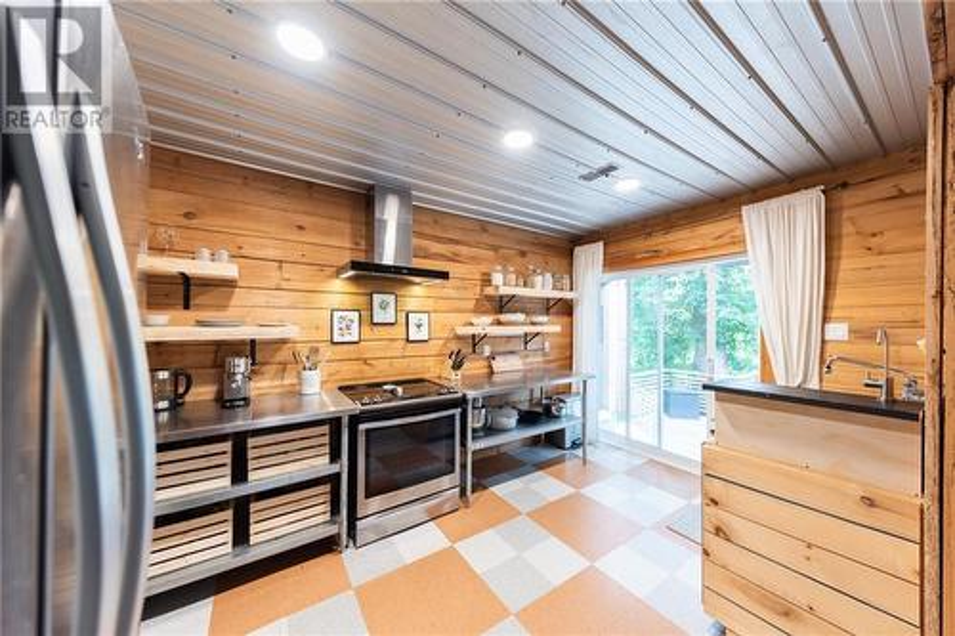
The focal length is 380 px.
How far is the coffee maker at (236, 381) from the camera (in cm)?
224.6
